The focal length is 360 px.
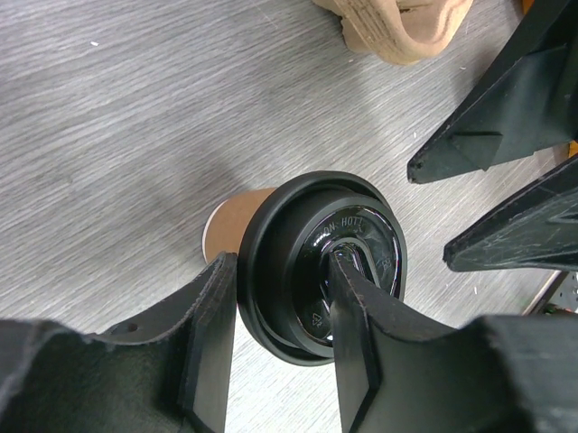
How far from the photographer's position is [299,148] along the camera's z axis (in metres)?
0.25

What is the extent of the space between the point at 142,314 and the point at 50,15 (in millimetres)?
172

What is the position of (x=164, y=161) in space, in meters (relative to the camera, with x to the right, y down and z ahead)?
(-0.073, -0.034, 0.206)

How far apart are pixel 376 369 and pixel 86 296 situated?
0.18 metres

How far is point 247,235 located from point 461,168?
0.11 m

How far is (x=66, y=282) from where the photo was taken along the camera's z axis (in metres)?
0.19

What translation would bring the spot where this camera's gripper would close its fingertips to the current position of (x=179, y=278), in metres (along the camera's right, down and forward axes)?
(-0.064, 0.019, 0.068)

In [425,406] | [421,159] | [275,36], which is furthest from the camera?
[275,36]

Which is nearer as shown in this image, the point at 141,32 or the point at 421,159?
the point at 421,159

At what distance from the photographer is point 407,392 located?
57mm

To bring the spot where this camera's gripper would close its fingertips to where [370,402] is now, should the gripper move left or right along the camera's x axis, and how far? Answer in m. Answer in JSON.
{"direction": "right", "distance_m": 0.020}

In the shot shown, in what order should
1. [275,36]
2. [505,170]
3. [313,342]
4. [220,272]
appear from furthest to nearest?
1. [505,170]
2. [275,36]
3. [313,342]
4. [220,272]

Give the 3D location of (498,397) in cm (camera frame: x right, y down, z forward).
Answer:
(2.1, 1.8, 3.5)

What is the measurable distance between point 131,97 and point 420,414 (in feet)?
0.66

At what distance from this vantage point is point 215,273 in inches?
4.61

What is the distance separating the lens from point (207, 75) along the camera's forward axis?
0.704ft

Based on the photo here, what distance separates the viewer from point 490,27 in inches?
14.17

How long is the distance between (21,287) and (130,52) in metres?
0.14

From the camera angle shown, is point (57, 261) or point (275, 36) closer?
point (57, 261)

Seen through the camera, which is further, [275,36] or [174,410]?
[275,36]

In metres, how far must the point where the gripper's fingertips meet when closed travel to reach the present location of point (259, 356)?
0.13

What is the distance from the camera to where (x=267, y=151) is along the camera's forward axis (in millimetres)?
240

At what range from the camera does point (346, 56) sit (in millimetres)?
268

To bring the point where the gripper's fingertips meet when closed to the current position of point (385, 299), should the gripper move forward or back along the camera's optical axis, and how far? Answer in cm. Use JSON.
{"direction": "back", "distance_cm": 5.6}

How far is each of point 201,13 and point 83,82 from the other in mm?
80

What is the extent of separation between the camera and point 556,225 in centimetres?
11.7

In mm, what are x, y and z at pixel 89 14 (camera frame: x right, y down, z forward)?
(-103, -105, 180)
